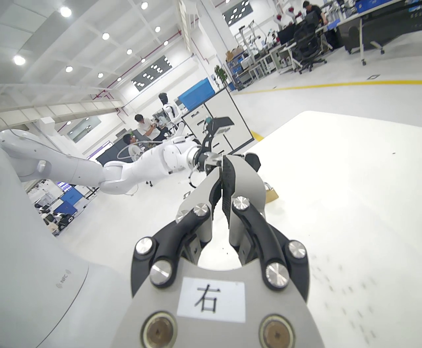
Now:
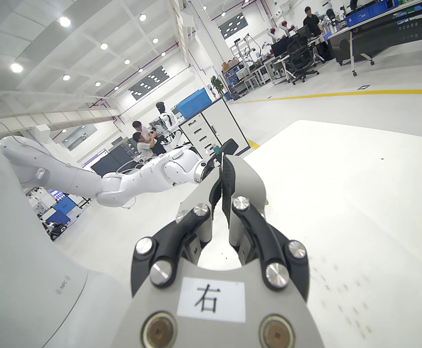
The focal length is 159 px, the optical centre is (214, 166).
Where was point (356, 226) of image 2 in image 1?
[364, 225]
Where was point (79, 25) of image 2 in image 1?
[81, 15]
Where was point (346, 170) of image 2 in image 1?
[354, 165]
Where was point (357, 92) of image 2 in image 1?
[366, 82]
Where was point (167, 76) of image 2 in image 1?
[170, 66]
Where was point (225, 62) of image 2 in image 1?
[229, 51]
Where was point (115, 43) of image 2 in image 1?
[117, 33]
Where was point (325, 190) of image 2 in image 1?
[332, 186]
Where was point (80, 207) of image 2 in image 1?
[87, 198]
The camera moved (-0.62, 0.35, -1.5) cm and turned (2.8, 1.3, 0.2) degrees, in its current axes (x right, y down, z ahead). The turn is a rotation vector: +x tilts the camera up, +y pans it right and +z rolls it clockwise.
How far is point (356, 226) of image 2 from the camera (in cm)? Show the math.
Match in image 1: (364, 225)
Lens distortion: too large to triangulate
Estimated depth: about 25.5 cm
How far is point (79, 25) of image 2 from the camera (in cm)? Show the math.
Match in image 1: (81, 15)
Lens distortion: too large to triangulate
Estimated depth: about 269.6 cm
